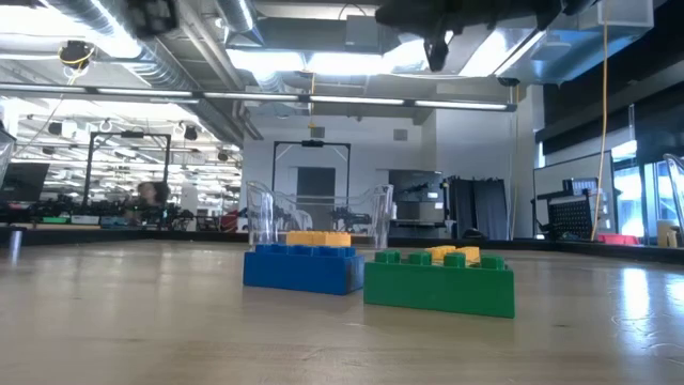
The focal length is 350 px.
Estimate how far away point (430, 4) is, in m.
0.40
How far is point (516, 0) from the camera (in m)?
0.41
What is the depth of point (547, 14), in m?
0.42
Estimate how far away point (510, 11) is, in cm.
41.9
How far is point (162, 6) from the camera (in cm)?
40.2
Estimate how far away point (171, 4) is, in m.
0.40
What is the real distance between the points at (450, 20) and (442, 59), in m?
0.05
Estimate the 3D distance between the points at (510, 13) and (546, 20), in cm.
4.5
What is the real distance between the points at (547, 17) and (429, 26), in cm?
14.1
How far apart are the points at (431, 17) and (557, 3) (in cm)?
14.6
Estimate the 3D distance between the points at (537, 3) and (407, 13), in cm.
15.4
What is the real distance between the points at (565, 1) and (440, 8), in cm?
15.0
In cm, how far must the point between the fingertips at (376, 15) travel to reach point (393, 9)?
2.3
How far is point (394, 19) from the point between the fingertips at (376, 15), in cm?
2.4
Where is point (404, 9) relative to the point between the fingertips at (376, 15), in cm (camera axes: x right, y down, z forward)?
3.1, 0.1, -1.7
